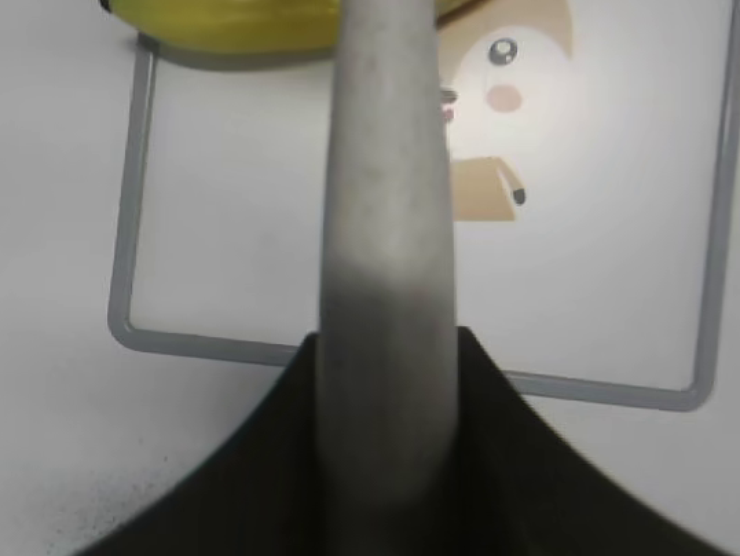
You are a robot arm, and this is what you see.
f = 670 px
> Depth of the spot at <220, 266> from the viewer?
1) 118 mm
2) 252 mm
2)
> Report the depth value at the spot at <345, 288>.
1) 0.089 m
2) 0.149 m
1)
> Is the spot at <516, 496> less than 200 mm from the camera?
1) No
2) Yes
2)
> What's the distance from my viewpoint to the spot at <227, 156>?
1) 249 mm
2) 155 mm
1)
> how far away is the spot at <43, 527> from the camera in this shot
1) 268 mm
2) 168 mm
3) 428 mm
1)
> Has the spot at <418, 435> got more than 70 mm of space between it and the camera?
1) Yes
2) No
1)
